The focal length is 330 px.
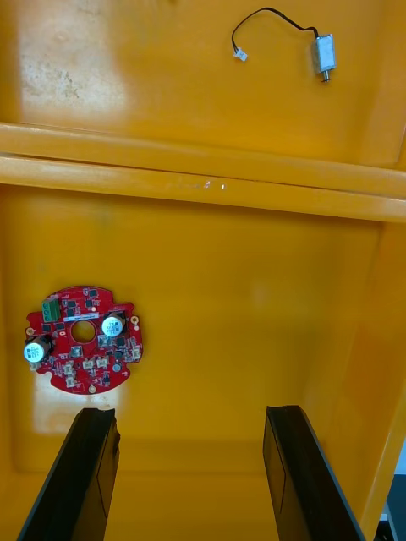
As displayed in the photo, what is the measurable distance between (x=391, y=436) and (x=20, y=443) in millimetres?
315

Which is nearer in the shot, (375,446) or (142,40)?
(142,40)

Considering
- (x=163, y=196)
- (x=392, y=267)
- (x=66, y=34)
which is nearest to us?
(x=163, y=196)

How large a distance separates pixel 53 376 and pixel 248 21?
0.989 ft

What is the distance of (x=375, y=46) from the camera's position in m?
0.233

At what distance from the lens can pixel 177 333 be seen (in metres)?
0.283

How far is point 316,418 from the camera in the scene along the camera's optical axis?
319 millimetres

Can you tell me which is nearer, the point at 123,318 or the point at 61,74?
the point at 61,74

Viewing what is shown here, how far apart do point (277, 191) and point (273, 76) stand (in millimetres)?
100

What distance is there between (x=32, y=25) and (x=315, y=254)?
259 mm

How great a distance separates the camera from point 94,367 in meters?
0.269

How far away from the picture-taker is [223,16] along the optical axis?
8.70 inches

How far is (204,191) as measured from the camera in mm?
190

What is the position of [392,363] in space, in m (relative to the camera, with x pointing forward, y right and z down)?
(0.250, 0.150, 0.077)

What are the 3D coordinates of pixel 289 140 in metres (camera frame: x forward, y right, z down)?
(0.247, 0.071, -0.091)

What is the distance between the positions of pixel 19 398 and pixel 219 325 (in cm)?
18.7

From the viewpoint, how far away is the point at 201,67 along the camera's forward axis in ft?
0.750

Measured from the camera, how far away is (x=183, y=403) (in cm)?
30.3

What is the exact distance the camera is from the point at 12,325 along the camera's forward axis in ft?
0.884

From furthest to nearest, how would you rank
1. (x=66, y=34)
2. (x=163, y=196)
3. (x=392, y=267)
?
(x=392, y=267) → (x=66, y=34) → (x=163, y=196)

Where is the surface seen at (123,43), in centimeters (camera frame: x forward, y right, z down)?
(22.1, -4.8, -14.7)

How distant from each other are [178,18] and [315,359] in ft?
0.954

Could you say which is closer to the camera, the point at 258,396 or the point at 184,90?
the point at 184,90
